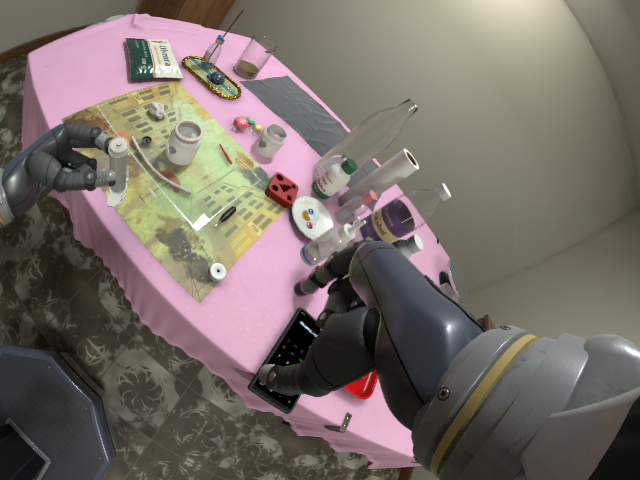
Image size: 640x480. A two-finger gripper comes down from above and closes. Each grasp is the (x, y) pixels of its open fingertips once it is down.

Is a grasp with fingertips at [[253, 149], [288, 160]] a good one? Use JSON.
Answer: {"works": false, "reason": "misses"}

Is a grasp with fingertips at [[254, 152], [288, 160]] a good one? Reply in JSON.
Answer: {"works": false, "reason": "misses"}

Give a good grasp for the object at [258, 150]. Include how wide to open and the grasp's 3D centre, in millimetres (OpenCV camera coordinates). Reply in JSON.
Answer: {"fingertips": [[252, 138], [286, 150]], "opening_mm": 86, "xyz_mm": [-108, -206, 500]}

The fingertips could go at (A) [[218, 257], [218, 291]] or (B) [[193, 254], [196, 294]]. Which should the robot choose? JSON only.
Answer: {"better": "A", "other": "misses"}

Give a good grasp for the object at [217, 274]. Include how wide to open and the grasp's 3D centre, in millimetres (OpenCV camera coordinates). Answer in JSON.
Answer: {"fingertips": [[203, 261], [227, 285]], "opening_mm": 50, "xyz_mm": [-154, 49, 339]}

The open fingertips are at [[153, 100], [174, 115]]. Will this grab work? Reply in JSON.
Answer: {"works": false, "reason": "misses"}

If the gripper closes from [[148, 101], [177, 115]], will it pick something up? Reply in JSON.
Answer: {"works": false, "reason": "slips"}

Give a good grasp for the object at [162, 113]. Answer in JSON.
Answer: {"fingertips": [[141, 106], [171, 121]]}

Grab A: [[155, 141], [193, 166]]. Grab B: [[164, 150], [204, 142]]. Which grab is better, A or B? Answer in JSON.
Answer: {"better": "B", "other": "slips"}

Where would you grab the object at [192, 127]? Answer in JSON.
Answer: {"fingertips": [[164, 135], [204, 149]]}

